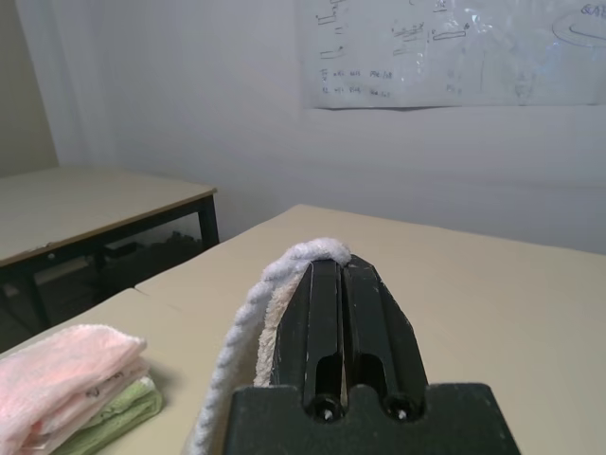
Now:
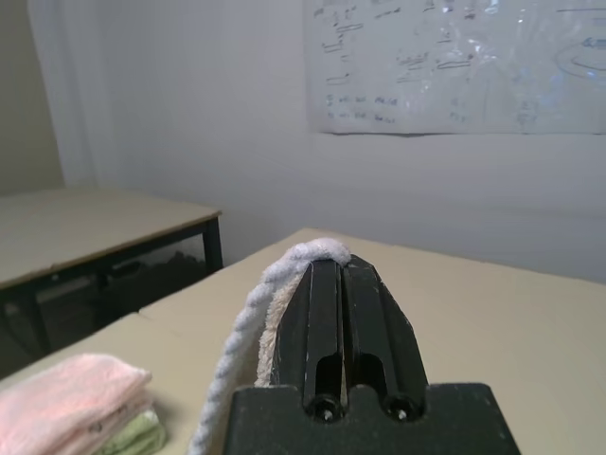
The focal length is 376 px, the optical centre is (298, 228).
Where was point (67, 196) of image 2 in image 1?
[61, 177]
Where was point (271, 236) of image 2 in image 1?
[267, 214]
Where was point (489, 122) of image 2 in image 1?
[484, 95]
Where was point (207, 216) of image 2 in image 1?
[202, 194]
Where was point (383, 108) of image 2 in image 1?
[379, 82]
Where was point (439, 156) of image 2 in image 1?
[435, 130]
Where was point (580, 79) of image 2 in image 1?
[578, 47]
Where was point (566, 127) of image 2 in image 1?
[562, 98]
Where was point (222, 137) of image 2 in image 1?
[215, 115]
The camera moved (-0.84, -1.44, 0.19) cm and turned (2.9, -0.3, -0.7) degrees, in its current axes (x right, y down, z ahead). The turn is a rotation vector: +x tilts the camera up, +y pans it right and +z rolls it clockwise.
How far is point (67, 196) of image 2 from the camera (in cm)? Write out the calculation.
Same point in image 1: (61, 177)
Lens distortion: small
Without the rotation = (61, 177) rotated by (-2.9, 0.3, 0.7) degrees = (66, 194)
Disparity in y = 194 - 196 = -2 px, too small to triangulate
Depth by eye ~ 174.5 cm
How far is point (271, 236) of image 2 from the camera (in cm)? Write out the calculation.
Same point in image 1: (267, 214)
Lens distortion: small
Without the rotation = (267, 214) rotated by (-2.9, 0.3, 0.7) degrees = (269, 233)
Disparity in y = 233 - 236 = -3 px, too small to triangulate
Depth by eye ~ 174.9 cm
